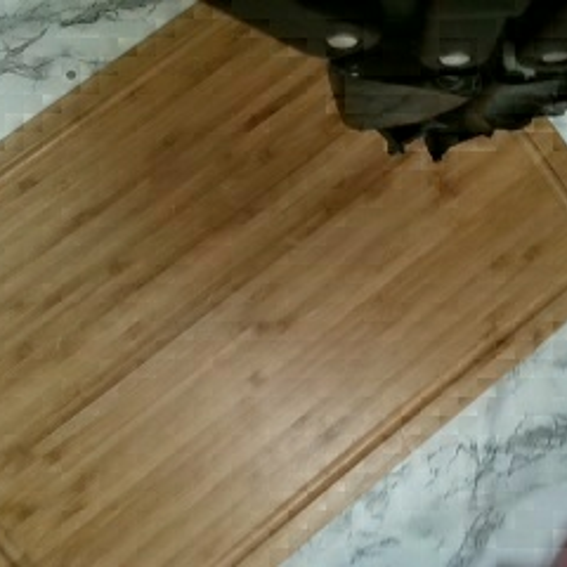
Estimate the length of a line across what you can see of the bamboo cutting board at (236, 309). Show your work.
True span: about 29.2 cm
Opposite edges: (80, 91), (365, 489)
Apparent span = sqrt((365 - 80)^2 + (489 - 91)^2) = 490 px
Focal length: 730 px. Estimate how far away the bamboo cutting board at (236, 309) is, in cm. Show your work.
Depth = focal length * true span / apparent span = 730 * 29.2 / 490 = 43.5 cm
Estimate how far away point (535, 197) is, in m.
0.445
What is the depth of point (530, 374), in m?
0.443
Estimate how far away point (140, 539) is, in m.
0.407
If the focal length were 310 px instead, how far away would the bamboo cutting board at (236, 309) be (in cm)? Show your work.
Depth = focal length * true span / apparent span = 310 * 29.2 / 490 = 18.5 cm
